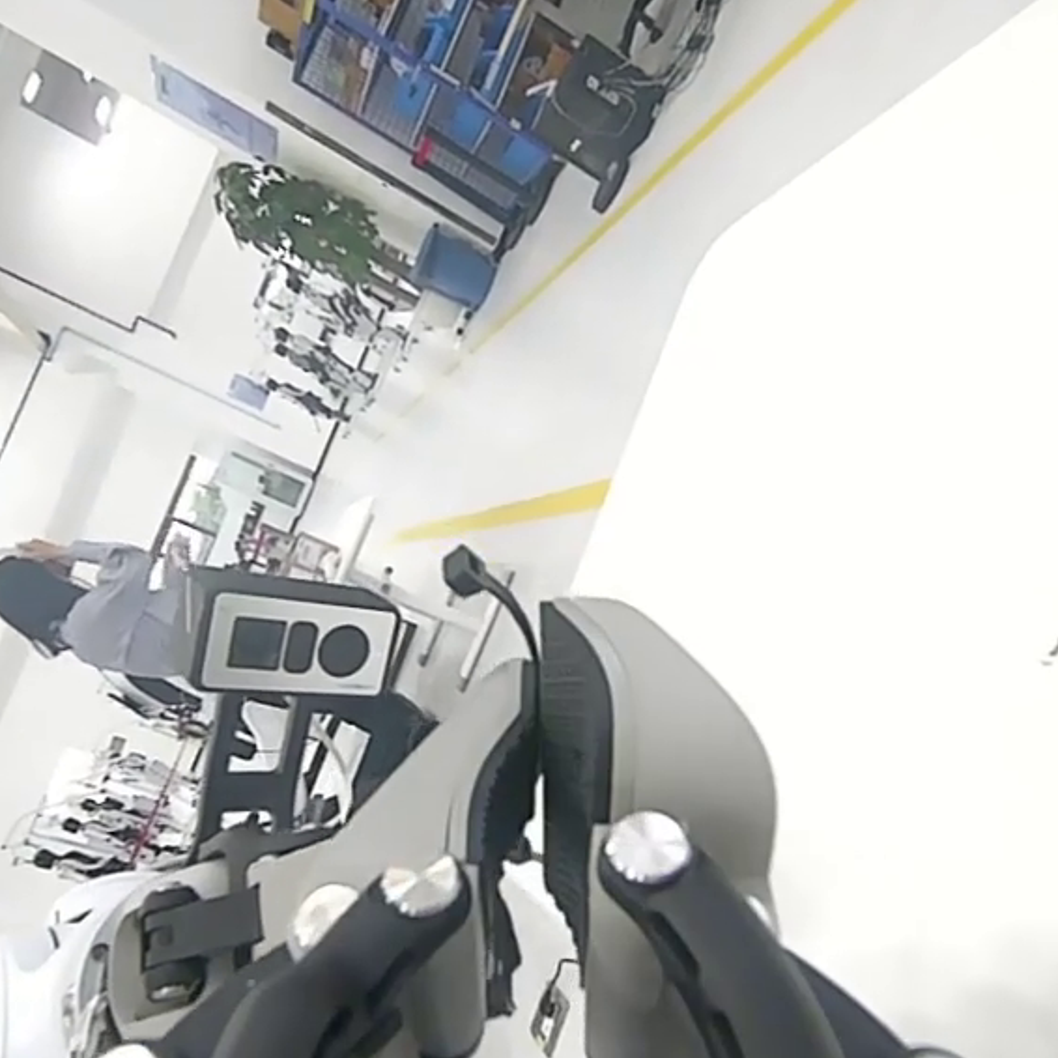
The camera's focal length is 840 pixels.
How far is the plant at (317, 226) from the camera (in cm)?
480.6
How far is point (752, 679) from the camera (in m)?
0.46
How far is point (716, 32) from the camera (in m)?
3.23
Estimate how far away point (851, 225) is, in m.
0.55
